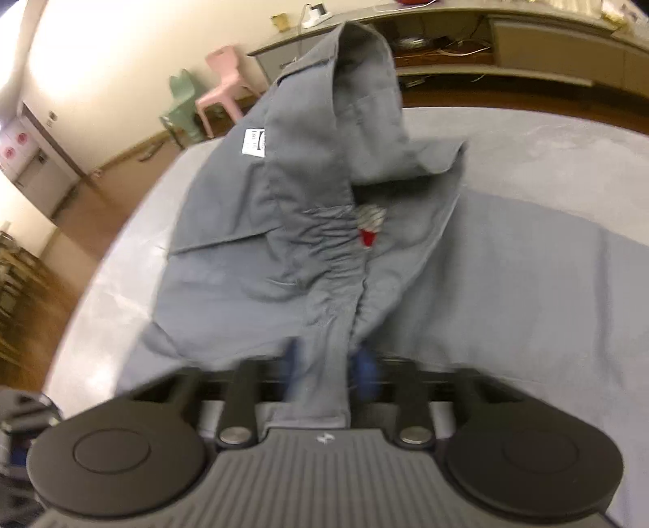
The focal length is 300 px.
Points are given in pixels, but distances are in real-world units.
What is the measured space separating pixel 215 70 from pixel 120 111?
4.979ft

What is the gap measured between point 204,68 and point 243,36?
1.566 ft

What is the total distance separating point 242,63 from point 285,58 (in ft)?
2.399

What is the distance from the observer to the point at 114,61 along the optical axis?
1.743 meters

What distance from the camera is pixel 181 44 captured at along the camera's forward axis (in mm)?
1589

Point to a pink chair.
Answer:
[221,85]

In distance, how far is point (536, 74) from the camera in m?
0.815

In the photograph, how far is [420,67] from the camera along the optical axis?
1.062 meters

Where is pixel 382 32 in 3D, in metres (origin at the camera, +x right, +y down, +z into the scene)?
(0.263, -1.161, 1.046)

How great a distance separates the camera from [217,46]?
5.224 ft

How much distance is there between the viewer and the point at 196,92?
196.7 centimetres

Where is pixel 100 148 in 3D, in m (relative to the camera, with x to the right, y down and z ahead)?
(-2.944, -1.767, 2.902)

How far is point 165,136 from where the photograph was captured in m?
2.560

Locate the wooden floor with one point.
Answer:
(37, 293)

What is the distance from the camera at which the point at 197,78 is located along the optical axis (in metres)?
1.892

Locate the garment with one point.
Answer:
(321, 366)
